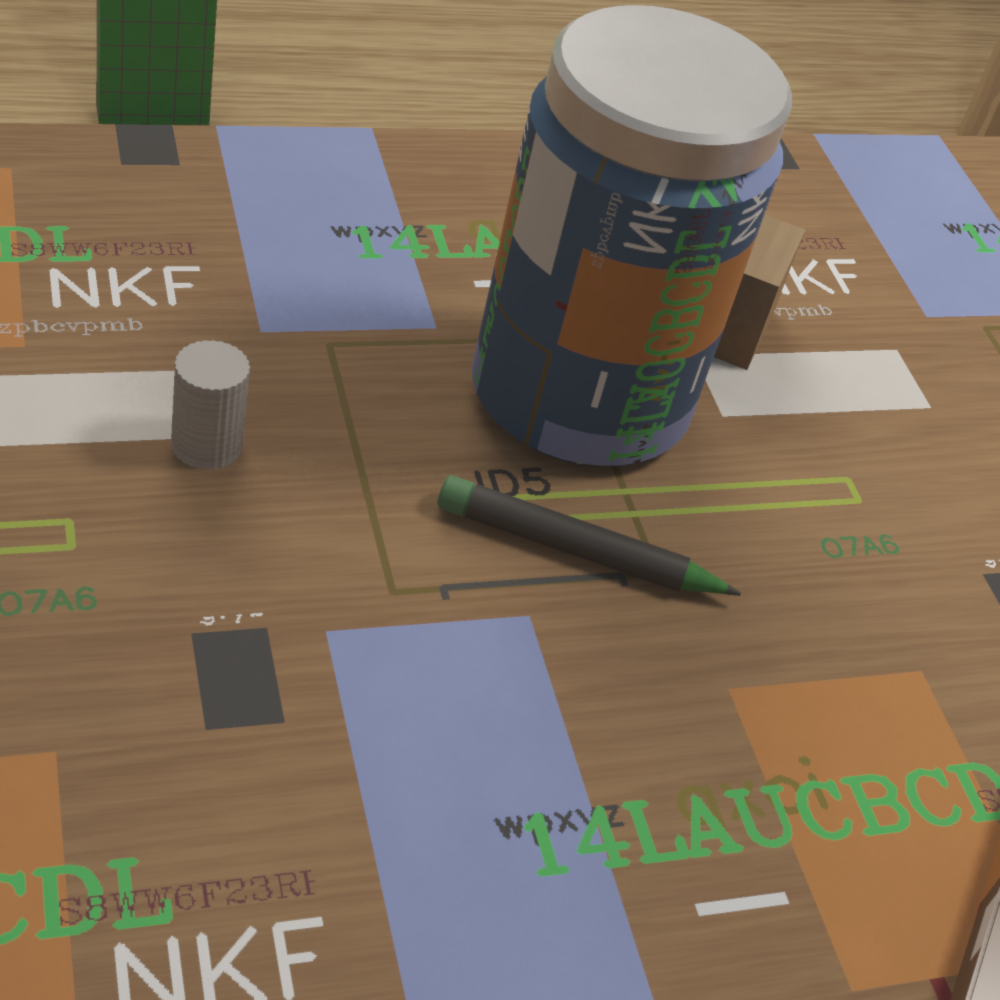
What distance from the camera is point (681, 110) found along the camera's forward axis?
43.6cm

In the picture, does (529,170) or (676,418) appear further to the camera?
(676,418)

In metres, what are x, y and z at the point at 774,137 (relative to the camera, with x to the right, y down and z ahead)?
(0.074, -0.097, 0.444)

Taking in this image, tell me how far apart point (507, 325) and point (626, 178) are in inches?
2.75

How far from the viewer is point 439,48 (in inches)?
76.77

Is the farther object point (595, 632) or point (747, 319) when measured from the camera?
point (747, 319)

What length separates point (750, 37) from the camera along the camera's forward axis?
210.2 centimetres

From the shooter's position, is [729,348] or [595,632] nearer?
[595,632]

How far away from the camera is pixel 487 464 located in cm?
50.9

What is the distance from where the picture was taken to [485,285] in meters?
0.571

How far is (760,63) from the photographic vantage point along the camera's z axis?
46.1 centimetres

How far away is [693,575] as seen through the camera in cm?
48.0

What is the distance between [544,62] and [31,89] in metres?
0.598

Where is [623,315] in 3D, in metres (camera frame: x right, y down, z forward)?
(0.035, -0.052, 0.467)

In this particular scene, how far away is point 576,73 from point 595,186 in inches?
1.19

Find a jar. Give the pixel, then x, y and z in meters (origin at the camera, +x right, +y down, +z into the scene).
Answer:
[627, 231], at (0.034, -0.073, 0.447)

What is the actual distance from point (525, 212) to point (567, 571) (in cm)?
10.4

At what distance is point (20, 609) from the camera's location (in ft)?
1.441
